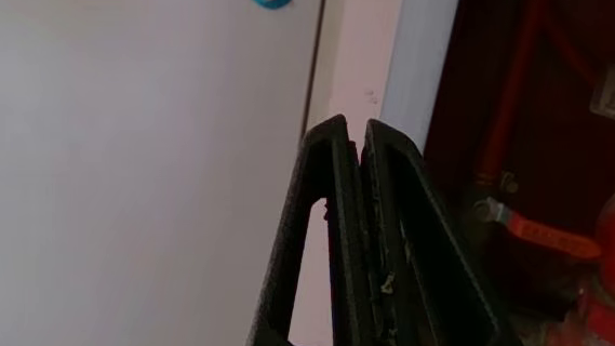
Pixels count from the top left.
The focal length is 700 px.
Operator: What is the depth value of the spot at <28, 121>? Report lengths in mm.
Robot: Maybe 940 millimetres.
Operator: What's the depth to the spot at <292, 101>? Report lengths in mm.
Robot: It's about 796 millimetres away.
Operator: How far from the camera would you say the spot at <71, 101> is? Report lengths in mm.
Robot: The depth is 901 millimetres.
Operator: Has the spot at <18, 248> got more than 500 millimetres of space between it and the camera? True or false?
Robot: true
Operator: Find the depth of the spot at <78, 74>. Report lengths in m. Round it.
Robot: Close to 0.88 metres.
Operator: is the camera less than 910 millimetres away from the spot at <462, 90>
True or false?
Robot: true
